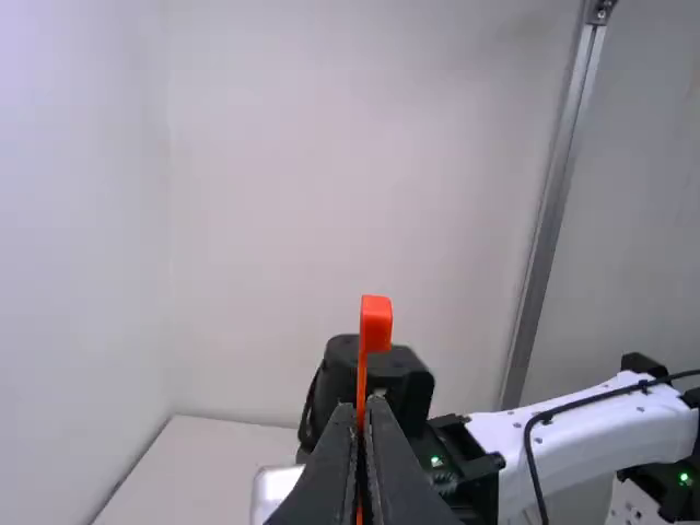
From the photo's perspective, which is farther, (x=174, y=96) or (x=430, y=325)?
(x=430, y=325)

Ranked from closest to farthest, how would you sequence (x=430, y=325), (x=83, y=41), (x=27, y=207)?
(x=27, y=207) → (x=83, y=41) → (x=430, y=325)

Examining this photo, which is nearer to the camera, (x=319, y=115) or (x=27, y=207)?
(x=27, y=207)

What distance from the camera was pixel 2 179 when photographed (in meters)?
0.492

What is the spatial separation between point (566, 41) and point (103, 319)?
96.9cm

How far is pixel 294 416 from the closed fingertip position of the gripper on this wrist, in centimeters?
99.9

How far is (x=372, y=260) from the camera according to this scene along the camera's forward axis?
3.016 feet

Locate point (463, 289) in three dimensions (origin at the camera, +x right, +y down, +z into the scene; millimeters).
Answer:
(226, 49, 930)

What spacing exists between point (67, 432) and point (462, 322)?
29.65 inches

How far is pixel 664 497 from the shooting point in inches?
14.40

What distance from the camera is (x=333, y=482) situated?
61 millimetres

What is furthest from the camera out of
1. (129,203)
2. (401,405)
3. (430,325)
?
(430,325)

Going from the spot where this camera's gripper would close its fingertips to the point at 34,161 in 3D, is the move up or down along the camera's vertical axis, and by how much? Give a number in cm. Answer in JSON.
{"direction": "up", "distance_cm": 16.8}

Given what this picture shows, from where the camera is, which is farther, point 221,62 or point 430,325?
point 430,325

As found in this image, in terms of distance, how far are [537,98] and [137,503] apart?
1064mm

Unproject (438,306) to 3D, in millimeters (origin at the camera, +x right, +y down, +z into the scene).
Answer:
(173, 88, 943)

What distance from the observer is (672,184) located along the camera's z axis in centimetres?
84.4

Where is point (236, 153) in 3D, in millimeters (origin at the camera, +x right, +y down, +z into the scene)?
(-249, -229, 865)

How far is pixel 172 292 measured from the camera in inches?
37.33

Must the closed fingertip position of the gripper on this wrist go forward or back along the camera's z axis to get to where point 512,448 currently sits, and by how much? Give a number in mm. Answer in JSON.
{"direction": "forward", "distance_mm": 209}

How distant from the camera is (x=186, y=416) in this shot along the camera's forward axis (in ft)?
3.366

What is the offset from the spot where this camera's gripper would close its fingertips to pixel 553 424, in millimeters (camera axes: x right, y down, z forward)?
(148, 87, 229)

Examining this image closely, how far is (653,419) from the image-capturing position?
33.2cm

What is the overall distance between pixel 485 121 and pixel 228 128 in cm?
51.0

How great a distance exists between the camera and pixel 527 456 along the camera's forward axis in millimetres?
304

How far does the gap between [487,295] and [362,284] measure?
0.273m

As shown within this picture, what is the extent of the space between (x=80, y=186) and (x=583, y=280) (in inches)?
37.23
